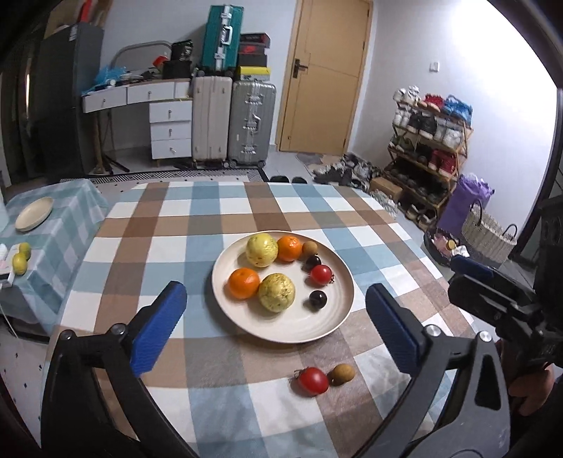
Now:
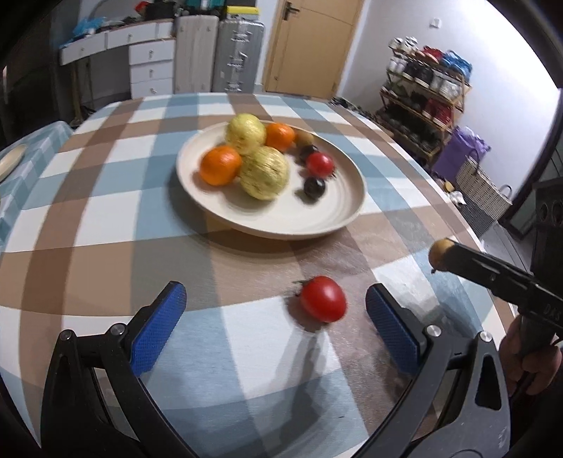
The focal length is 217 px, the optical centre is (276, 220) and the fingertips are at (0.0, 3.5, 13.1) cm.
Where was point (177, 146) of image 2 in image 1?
[206, 252]
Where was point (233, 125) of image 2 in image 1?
[253, 247]
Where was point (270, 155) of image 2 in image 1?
[280, 285]
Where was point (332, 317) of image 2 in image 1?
[319, 391]
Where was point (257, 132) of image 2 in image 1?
[271, 252]
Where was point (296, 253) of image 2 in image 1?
[299, 348]
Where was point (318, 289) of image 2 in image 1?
[309, 376]
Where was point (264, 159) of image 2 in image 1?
[276, 288]
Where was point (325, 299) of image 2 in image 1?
[314, 382]
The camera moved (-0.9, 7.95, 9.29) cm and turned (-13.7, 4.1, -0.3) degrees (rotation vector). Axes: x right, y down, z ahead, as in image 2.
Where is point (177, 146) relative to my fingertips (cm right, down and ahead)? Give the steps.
Same point in image 1: (206, 252)
Lens distortion: too large to triangulate
Depth by eye: about 29.5 cm
Right of the camera: about -15.2 cm
Down from the camera: about -11.5 cm
From the fingertips = (right, down, depth) - fingertips = (-15.2, -11.5, 29.5) - (0.0, 3.5, 13.1) = (-15.2, -15.0, 16.4) cm
Would closing now pinch that exact spot? no
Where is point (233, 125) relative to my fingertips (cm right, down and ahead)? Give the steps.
Same point in image 1: (253, 247)
Lens distortion: too large to triangulate
Depth by eye: about 25.8 cm
Right of the camera: about -5.5 cm
Down from the camera: about -12.3 cm
From the fingertips = (right, down, depth) - fingertips = (-5.5, -12.3, 25.8) - (0.0, 3.5, 13.1) = (-5.5, -15.8, 12.7) cm
Would closing now pinch that exact spot? no
